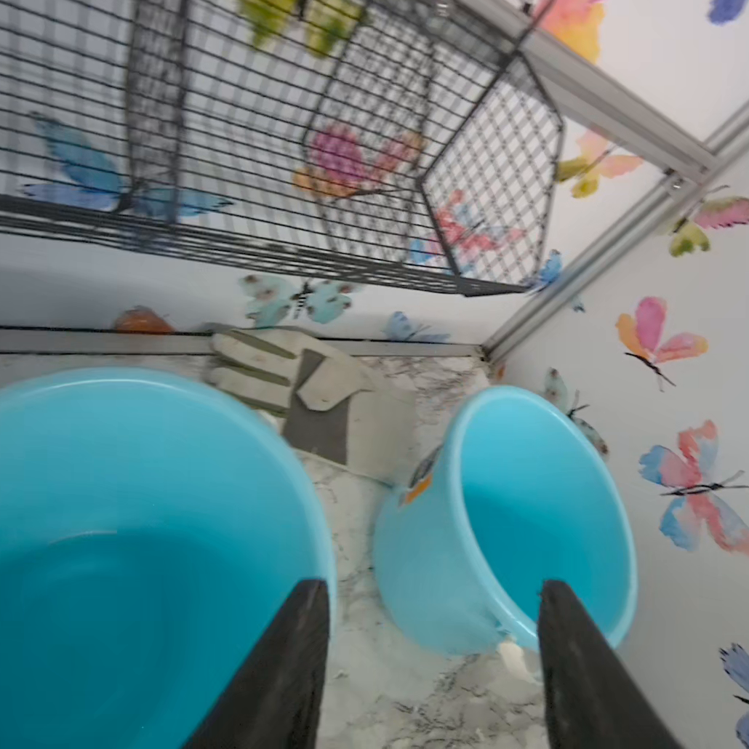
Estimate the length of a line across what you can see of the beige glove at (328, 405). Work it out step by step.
Real size ≈ 25.2 cm
Endpoints: (212, 347), (410, 446)
Apparent size = sqrt((410 - 212)^2 + (446 - 347)^2) = 221 px
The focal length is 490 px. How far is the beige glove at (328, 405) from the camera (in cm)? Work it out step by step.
Depth = focal length * real size / apparent size = 490 * 25.2 / 221 = 55.9 cm
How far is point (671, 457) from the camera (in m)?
0.619
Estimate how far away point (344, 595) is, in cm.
46.2
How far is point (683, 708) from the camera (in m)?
0.595
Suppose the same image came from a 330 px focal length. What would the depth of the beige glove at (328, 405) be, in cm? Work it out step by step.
Depth = focal length * real size / apparent size = 330 * 25.2 / 221 = 37.6 cm
